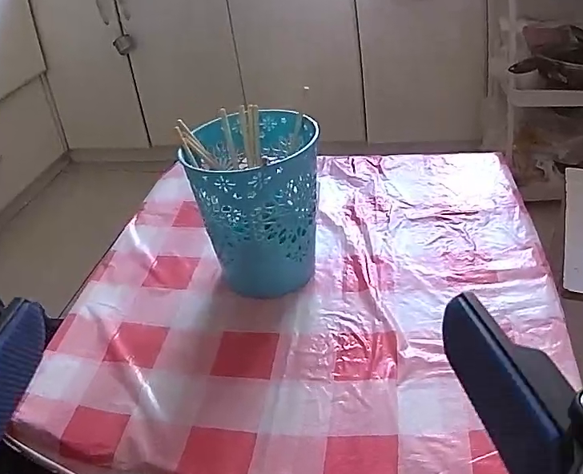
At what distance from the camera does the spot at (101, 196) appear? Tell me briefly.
Relative to the camera, the spot at (101, 196) sits at a depth of 156 centimetres.

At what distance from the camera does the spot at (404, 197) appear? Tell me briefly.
Relative to the camera, the spot at (404, 197) sits at a depth of 62 centimetres.

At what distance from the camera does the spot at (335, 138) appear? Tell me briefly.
Relative to the camera, the spot at (335, 138) sits at a depth of 150 centimetres.

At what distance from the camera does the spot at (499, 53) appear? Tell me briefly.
Relative to the camera, the spot at (499, 53) sits at a depth of 112 centimetres.

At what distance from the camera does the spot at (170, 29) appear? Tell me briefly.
Relative to the camera, the spot at (170, 29) sits at a depth of 137 centimetres.

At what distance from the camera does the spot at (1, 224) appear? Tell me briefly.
Relative to the camera, the spot at (1, 224) sits at a depth of 143 centimetres.

